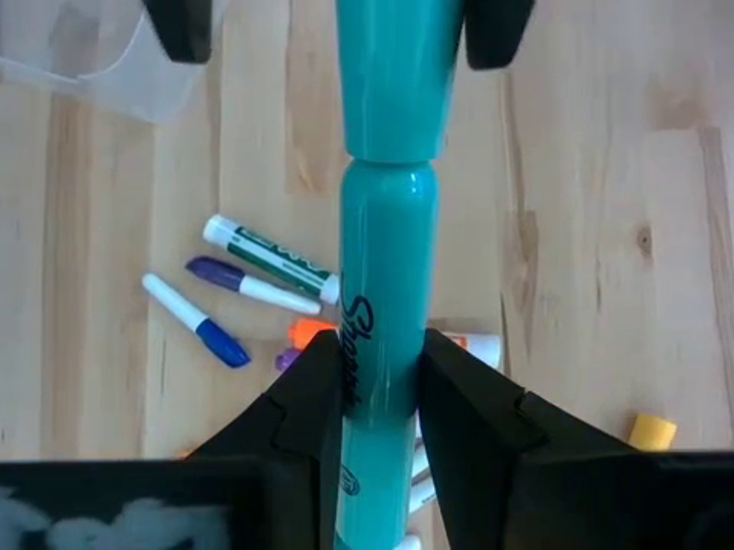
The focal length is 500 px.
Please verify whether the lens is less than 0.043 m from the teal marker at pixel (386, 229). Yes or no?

no

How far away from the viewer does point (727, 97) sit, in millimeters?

about 306 mm

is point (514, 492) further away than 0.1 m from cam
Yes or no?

no

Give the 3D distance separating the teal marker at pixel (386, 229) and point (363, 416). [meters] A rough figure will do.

about 0.04 m

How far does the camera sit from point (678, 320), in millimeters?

about 294 mm

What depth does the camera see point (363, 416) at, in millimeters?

about 97 mm

